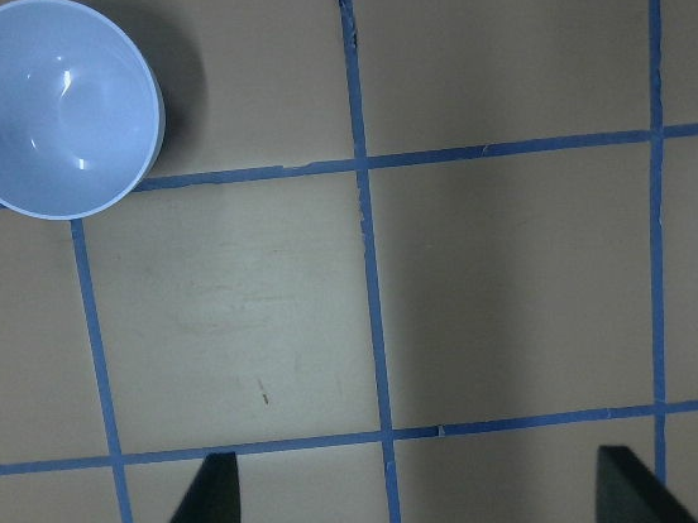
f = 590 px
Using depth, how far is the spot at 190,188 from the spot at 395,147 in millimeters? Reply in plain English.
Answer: Close to 171 millimetres.
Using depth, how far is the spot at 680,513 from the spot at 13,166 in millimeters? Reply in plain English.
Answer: Close to 468 millimetres.
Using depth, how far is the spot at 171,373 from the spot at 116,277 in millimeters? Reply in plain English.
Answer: Close to 94 millimetres.
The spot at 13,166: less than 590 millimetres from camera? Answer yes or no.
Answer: yes
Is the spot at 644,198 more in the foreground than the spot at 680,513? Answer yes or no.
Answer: no
